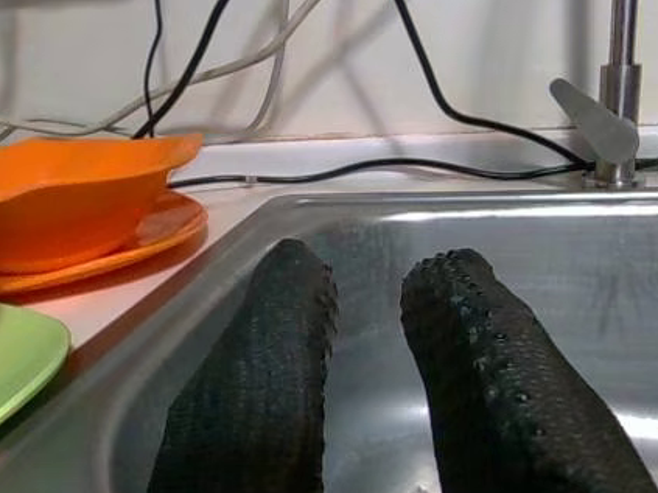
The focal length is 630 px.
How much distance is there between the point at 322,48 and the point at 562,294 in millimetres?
290

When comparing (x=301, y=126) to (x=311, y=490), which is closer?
(x=311, y=490)

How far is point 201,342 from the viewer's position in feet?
1.040

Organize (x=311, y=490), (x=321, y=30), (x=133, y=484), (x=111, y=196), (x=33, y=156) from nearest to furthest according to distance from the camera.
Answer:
1. (x=311, y=490)
2. (x=133, y=484)
3. (x=111, y=196)
4. (x=33, y=156)
5. (x=321, y=30)

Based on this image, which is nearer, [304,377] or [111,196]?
[304,377]

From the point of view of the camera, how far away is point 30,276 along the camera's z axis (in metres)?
0.348

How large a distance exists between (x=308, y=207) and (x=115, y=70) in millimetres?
255

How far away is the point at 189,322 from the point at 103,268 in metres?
0.073

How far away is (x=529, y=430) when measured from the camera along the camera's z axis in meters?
0.062

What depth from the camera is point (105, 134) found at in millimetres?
592

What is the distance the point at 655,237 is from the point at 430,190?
171 millimetres

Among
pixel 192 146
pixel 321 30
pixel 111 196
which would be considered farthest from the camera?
pixel 321 30

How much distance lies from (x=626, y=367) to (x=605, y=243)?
9.5 centimetres

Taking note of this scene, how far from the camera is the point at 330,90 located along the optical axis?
558mm

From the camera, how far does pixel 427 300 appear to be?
0.309 ft

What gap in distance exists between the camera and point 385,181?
53.7 cm

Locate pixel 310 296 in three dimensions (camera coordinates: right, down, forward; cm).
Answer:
(-0.3, 0.6, 8.1)

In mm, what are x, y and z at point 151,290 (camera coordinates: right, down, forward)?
(-98, 24, 344)

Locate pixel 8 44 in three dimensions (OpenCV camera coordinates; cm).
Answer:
(-32.0, -20.2, 61.4)

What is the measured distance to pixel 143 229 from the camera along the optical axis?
0.397 meters

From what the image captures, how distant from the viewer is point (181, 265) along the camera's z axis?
0.379 meters

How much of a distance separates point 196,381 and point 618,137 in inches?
16.63

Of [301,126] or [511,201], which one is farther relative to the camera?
[301,126]
